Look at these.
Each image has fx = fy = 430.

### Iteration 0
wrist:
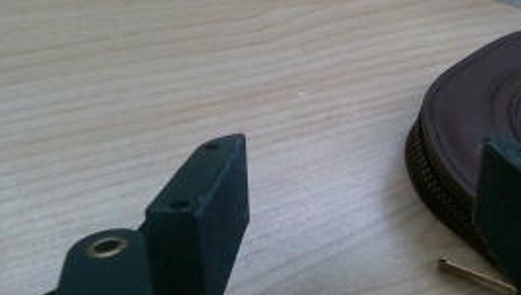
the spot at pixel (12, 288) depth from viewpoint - 12.8 cm

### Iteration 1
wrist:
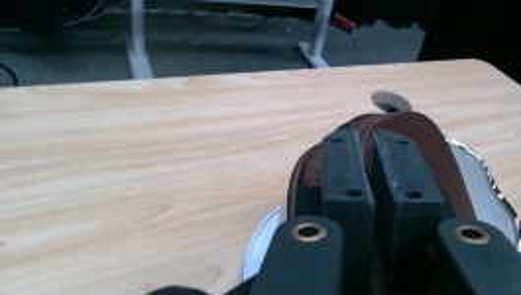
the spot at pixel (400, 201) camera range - 7.5 cm
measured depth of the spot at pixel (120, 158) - 35.6 cm
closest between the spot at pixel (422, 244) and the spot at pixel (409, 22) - the spot at pixel (422, 244)
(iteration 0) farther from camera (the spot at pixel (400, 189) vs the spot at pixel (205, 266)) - the spot at pixel (400, 189)
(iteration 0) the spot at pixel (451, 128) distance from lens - 13.3 cm
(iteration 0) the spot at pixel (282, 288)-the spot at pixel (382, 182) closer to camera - the spot at pixel (282, 288)
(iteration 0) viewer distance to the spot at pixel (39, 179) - 14.9 cm
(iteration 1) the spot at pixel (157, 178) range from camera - 34.5 cm
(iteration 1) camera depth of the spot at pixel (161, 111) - 41.1 cm
